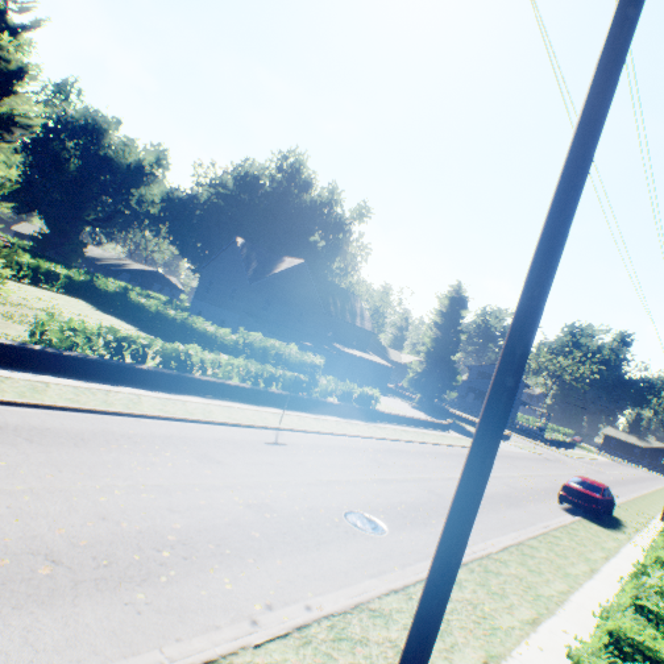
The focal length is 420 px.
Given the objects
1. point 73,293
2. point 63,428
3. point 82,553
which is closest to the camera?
point 82,553

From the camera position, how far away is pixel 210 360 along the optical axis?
1987 cm

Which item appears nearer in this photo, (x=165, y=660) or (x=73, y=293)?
(x=165, y=660)

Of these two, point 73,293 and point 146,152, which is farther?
point 146,152

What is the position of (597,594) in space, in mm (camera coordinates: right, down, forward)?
(6818, 6738, 10400)

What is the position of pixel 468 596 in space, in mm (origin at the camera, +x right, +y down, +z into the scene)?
(2737, 5274, 8250)

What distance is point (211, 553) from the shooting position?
7.19 metres

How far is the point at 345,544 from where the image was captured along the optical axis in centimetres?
903

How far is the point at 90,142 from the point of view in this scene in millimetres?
67968

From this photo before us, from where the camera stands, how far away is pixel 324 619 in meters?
6.23

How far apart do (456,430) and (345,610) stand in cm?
3412

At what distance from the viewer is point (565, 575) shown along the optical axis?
11.0m

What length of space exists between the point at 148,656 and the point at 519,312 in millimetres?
5459

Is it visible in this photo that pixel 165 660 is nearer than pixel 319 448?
Yes

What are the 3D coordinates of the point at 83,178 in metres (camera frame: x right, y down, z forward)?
(-38.76, -24.08, 68.66)

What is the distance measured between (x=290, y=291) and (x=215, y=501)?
1472 inches

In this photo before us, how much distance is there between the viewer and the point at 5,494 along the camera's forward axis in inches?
278

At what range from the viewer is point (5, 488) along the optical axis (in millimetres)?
7242

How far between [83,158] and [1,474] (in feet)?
236

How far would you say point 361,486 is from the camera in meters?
13.2

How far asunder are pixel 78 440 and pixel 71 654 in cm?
620

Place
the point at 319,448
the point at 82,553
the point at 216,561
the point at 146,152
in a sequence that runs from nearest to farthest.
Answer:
the point at 82,553
the point at 216,561
the point at 319,448
the point at 146,152

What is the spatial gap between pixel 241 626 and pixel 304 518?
13.0ft
